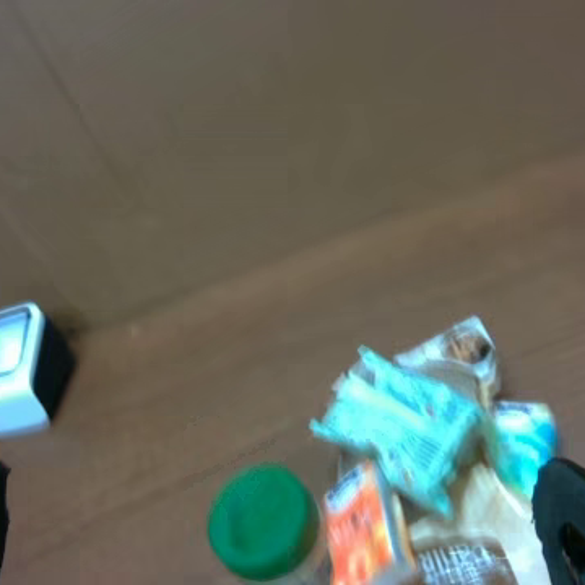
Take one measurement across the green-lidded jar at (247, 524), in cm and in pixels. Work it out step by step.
Actual span ≈ 6.8 cm
Opposite edges: (208, 524), (320, 524)
Apparent span = 320 - 208 = 112 px
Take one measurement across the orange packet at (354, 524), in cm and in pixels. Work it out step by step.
Actual span ≈ 4.8 cm
Opposite edges: (327, 527), (402, 519)
Apparent span = √((402 - 327)² + (527 - 519)²) = 75 px
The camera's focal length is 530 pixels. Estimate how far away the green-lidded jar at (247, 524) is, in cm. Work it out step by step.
Depth = focal length · actual span / apparent span = 530 · 6.8 / 112 = 32.2 cm
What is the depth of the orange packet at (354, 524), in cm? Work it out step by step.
Depth = focal length · actual span / apparent span = 530 · 4.8 / 75 = 33.9 cm
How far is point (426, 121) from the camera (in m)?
0.574
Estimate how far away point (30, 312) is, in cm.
60.2
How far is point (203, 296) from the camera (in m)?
0.657
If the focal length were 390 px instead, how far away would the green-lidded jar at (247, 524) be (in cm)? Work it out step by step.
Depth = focal length · actual span / apparent span = 390 · 6.8 / 112 = 23.7 cm
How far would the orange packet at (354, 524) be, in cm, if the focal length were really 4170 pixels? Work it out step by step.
Depth = focal length · actual span / apparent span = 4170 · 4.8 / 75 = 266.9 cm
